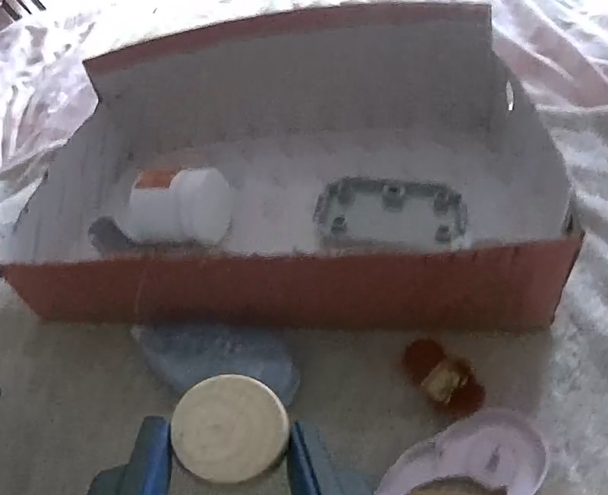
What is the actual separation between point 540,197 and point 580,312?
0.06 m

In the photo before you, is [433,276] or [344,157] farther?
[344,157]

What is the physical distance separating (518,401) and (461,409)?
0.03 m

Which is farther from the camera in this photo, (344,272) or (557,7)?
(557,7)

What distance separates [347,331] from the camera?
0.20m

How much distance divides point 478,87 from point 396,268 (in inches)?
6.87

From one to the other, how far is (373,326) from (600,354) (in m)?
0.11

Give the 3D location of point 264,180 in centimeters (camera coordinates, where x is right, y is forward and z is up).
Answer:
(-2.4, 28.7, 4.2)

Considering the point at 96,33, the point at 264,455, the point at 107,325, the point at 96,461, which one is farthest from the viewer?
the point at 96,33

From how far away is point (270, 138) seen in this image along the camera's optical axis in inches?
12.82

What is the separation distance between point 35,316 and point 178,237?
0.342ft

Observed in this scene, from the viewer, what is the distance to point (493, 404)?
166mm

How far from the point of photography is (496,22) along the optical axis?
1.361 ft

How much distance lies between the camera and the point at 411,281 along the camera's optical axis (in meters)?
0.17

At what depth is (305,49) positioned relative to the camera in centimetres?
27.7

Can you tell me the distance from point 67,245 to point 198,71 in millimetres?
146

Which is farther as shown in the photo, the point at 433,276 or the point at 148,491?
the point at 433,276

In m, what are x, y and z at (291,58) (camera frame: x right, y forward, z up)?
(-0.005, 0.283, 0.122)

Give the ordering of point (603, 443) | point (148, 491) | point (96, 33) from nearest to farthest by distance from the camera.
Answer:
point (148, 491), point (603, 443), point (96, 33)

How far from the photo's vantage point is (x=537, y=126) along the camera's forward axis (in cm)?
21.0

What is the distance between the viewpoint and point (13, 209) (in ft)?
1.08

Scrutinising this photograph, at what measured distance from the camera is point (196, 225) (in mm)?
230

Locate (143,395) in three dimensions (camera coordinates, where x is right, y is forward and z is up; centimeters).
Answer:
(-7.2, 19.3, -6.6)
